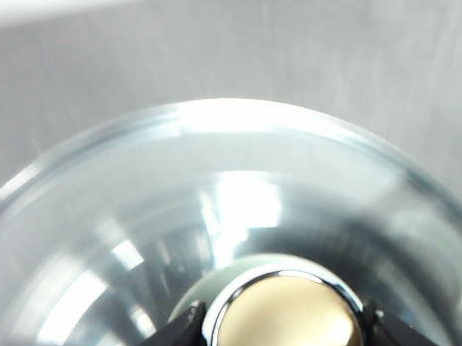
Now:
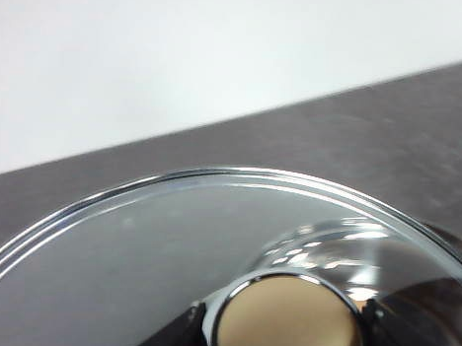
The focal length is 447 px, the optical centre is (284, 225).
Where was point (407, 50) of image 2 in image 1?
out of view
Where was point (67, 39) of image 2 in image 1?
out of view
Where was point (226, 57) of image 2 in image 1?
out of view
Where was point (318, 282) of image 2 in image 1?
moved
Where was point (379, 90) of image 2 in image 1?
out of view
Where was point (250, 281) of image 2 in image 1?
moved
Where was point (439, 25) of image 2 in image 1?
out of view
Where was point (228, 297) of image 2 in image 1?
moved
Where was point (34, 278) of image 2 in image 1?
out of view
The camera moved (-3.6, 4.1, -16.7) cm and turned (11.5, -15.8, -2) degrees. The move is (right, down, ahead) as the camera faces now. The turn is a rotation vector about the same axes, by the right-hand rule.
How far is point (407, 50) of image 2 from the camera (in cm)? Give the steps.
In image 1: out of view, so can't triangulate
Depth by eye ≈ 84.2 cm
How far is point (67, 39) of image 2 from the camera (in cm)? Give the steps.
In image 1: out of view, so can't triangulate
Depth by eye ≈ 63.2 cm
